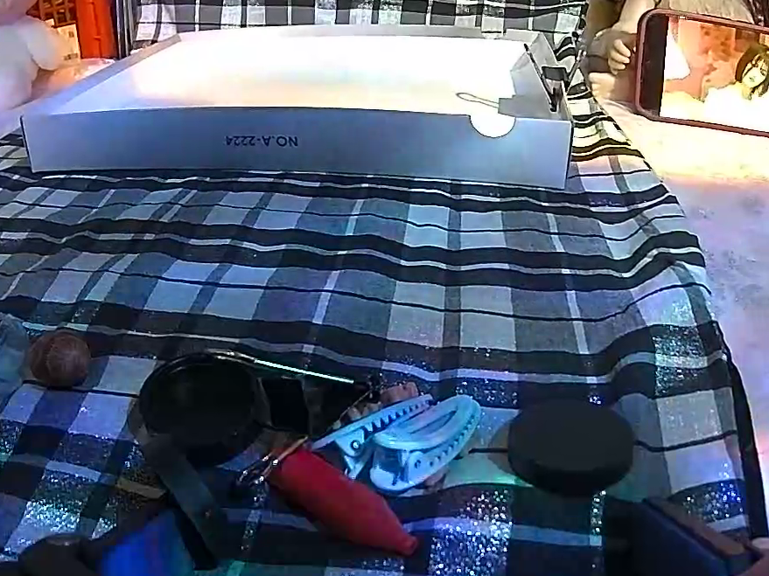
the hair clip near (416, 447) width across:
16 millimetres
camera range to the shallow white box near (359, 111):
286 millimetres
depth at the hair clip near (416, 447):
156 millimetres
